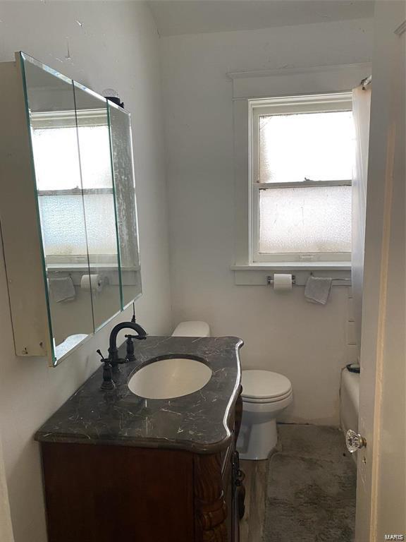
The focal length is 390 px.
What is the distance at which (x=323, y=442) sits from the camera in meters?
2.48

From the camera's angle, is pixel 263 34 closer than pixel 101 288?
No

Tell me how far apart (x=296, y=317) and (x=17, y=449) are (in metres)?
1.93

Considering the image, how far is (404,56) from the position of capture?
29.3 inches

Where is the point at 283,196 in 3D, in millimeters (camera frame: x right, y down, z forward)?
(534, -497, 2604)

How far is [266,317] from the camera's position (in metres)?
2.65

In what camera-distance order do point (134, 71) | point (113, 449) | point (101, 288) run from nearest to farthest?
point (113, 449) < point (101, 288) < point (134, 71)

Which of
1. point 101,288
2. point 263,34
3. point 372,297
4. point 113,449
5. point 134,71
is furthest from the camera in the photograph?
point 263,34

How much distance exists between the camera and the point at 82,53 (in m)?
1.44

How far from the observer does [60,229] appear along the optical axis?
3.76 feet

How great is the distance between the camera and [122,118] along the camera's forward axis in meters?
1.64

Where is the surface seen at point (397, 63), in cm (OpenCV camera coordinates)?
(39, -41, 77)

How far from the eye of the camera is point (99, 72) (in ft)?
5.20

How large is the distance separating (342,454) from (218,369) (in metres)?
1.35

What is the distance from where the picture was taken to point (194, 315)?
272 centimetres

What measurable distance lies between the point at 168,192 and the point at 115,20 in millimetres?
1053

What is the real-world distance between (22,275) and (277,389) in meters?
1.74

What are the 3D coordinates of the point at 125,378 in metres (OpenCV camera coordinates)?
(-0.29, 0.40, 1.46)

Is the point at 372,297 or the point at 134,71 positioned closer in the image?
the point at 372,297

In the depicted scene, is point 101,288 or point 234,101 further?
point 234,101

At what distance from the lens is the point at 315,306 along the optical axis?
102 inches

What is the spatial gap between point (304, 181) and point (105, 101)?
1506mm

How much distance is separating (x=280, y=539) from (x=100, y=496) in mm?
1087
